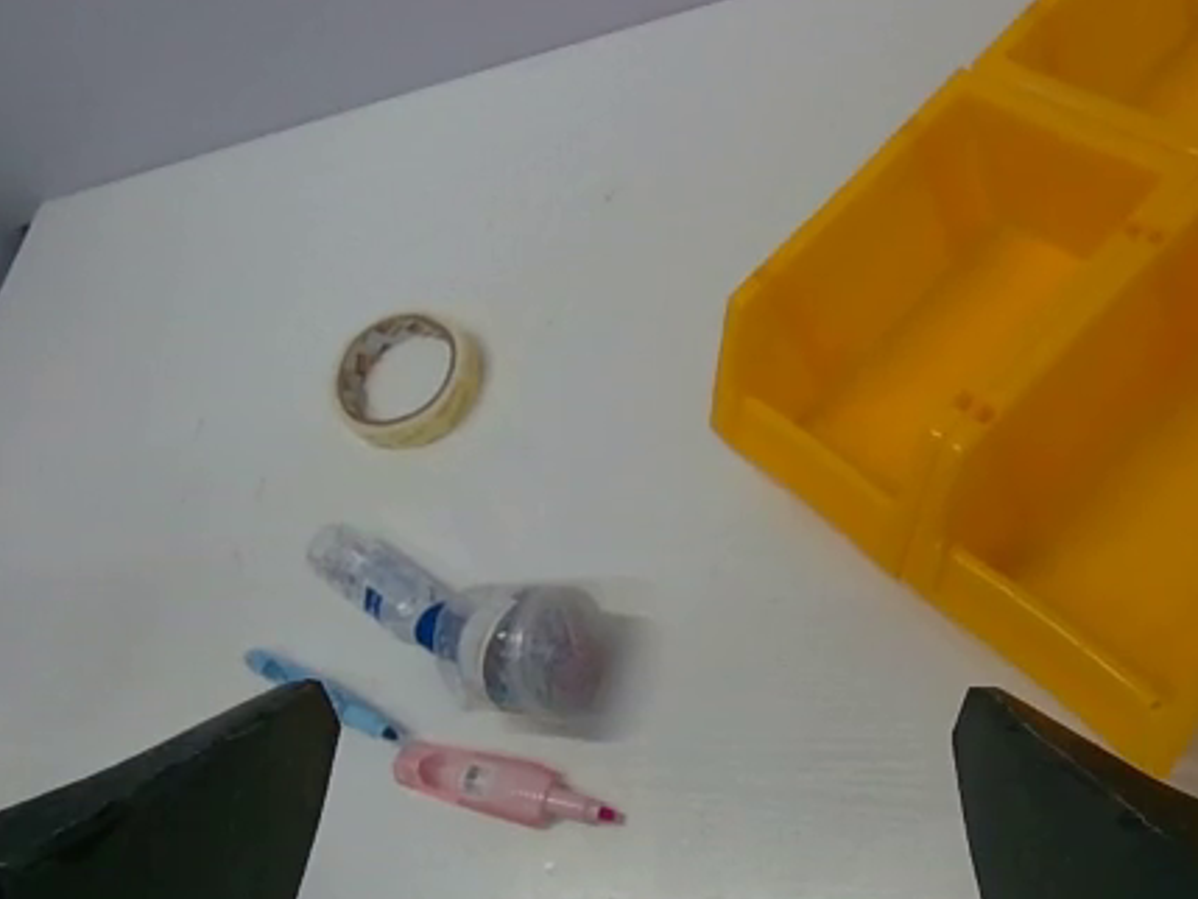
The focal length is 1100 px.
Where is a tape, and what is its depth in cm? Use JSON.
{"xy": [428, 422], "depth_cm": 59.6}
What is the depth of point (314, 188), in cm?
75.6
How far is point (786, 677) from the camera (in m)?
0.455
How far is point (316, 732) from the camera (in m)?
0.146
